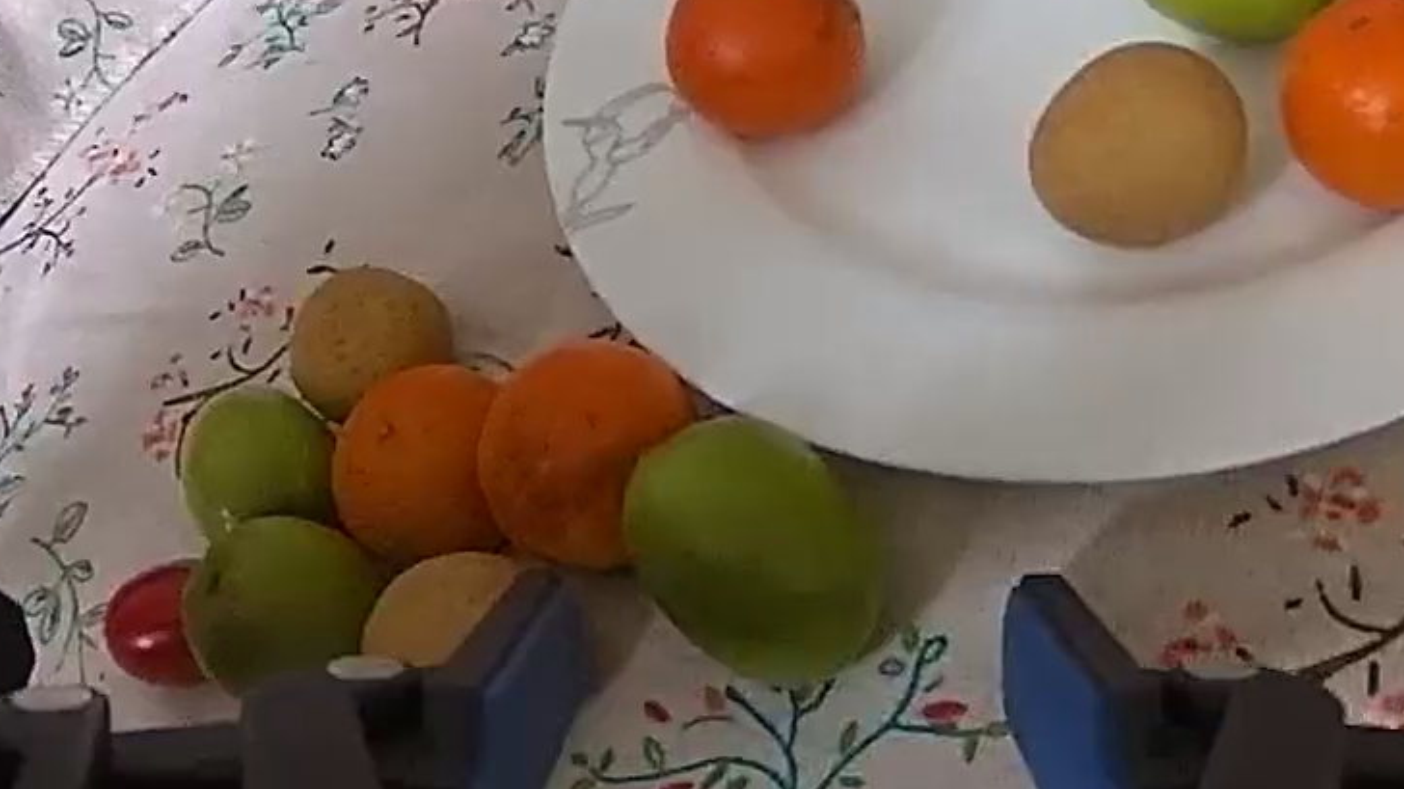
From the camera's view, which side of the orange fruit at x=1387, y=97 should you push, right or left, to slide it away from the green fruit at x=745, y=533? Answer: left
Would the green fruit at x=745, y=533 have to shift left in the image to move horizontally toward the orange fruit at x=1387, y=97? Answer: no
